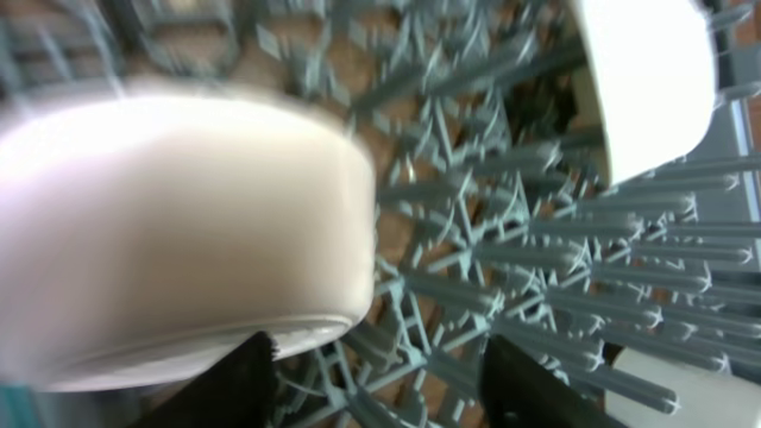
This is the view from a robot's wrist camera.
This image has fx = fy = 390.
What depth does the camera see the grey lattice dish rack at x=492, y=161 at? 22.2 centimeters, roughly.
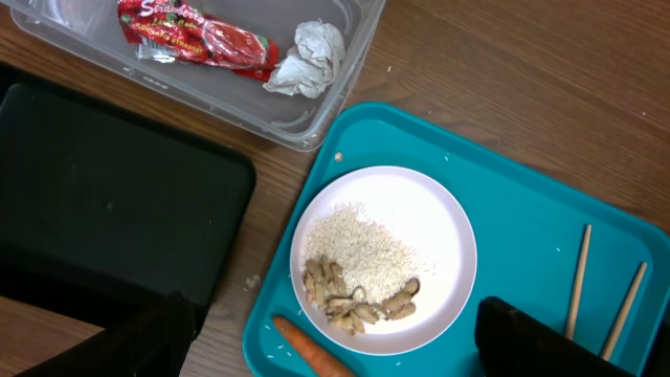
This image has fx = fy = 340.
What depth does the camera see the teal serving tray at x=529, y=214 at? 36.7 centimeters, roughly.
